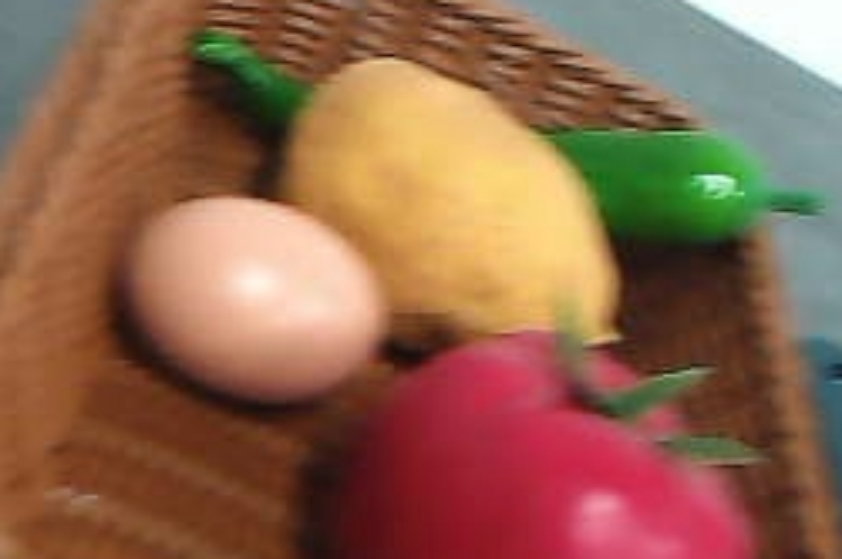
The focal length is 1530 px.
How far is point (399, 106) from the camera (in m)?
0.369
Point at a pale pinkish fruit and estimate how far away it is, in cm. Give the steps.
Pixel: (250, 294)
Endpoints: (132, 241), (373, 361)
Apparent size = √((373 - 132)² + (361 - 241)²) = 269 px
Actual size ≈ 6.1 cm
Depth = focal length · actual size / apparent size = 1530 · 6.1 / 269 = 34.7 cm
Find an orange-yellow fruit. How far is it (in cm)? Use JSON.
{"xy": [456, 193], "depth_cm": 35.9}
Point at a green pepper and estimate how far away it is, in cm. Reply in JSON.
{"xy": [668, 176], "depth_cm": 41.8}
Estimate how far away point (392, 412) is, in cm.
30.1
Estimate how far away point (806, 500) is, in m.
0.341
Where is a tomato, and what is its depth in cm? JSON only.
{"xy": [540, 547], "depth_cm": 26.7}
